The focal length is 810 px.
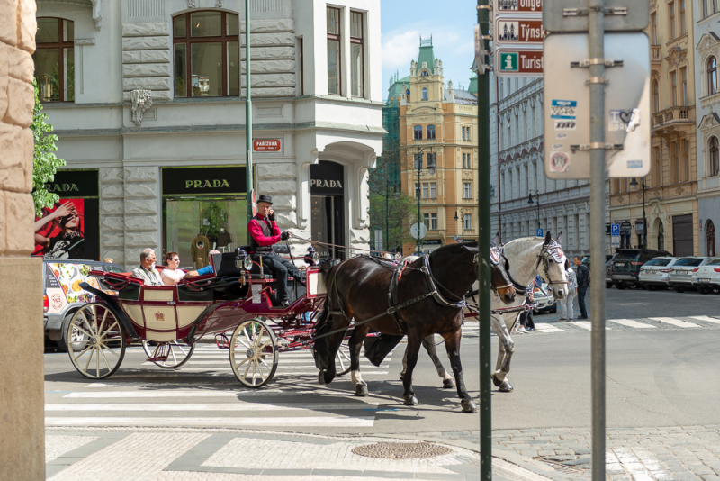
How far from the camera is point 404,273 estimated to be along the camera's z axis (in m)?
9.51

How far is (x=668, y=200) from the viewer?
49375 mm

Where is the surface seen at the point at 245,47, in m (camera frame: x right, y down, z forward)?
(-3.23, -5.44, 22.81)

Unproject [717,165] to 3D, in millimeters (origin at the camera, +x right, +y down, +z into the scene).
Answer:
(19720, -4143, 44625)

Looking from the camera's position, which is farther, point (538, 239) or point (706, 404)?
point (538, 239)

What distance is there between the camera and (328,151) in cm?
2347

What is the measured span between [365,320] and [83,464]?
4289mm

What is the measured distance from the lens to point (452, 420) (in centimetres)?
853

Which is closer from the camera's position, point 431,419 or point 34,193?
point 431,419

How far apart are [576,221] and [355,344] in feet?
192

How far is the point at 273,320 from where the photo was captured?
1171 cm

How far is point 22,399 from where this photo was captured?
5.59 m

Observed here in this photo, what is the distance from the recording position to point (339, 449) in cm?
688

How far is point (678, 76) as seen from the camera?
160 feet

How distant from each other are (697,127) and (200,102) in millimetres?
33783

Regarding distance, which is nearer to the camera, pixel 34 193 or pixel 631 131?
pixel 631 131

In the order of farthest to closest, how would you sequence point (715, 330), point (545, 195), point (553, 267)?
point (545, 195), point (715, 330), point (553, 267)

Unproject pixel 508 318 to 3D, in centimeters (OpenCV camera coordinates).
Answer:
(198, 104, 1082)

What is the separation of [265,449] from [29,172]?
2.92 metres

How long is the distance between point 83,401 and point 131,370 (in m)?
2.96

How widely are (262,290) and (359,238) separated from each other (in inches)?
516

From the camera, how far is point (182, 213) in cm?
2380

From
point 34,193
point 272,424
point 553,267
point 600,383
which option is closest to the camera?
point 600,383
